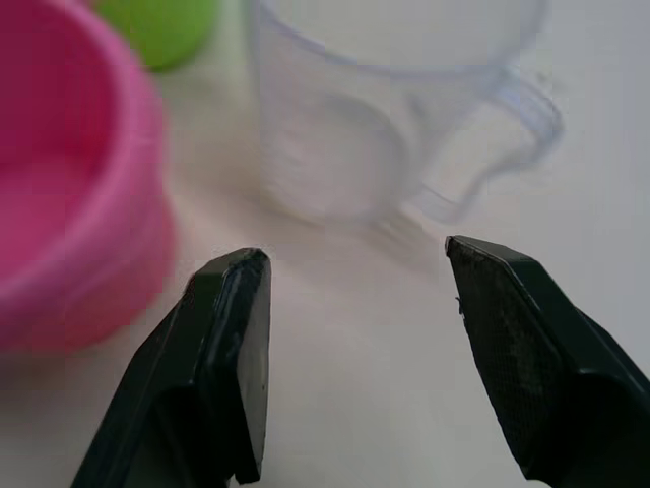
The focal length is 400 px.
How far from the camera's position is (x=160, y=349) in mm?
61

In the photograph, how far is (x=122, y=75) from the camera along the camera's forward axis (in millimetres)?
106

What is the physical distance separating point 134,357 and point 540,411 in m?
0.07

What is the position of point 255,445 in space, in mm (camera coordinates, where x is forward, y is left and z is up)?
(67, 12, -35)

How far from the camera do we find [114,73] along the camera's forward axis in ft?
0.35

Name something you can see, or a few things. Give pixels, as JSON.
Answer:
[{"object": "handle", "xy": [545, 124]}, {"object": "cup", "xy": [396, 113]}]

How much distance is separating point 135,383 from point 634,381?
73 mm

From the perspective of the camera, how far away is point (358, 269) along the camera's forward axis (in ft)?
0.60

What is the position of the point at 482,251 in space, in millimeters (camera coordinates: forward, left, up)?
(82, -33, -2)

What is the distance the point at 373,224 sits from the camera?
19.1 cm

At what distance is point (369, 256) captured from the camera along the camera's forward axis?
7.29 inches

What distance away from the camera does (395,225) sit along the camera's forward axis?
19.1 cm

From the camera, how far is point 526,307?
64 millimetres

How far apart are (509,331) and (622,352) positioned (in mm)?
16
